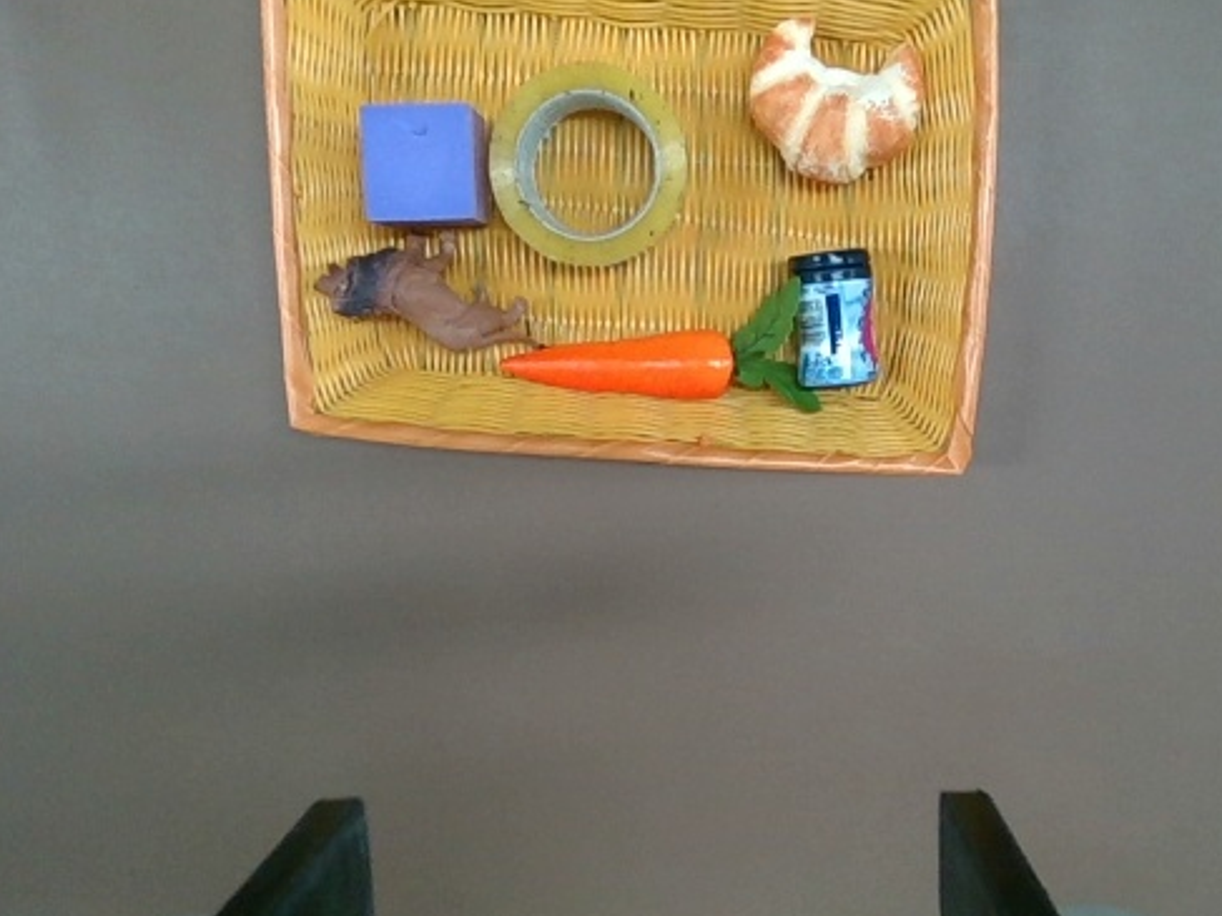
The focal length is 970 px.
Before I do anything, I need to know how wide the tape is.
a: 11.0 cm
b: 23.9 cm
a
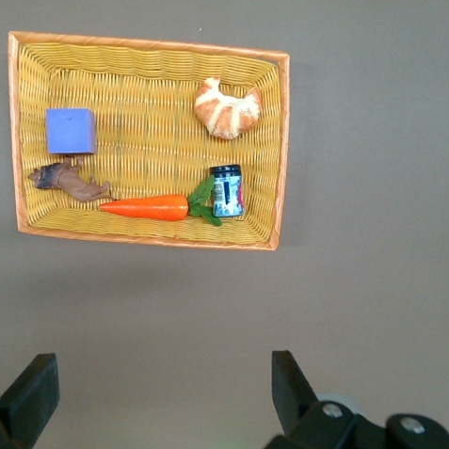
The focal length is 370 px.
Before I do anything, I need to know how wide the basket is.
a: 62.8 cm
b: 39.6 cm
b
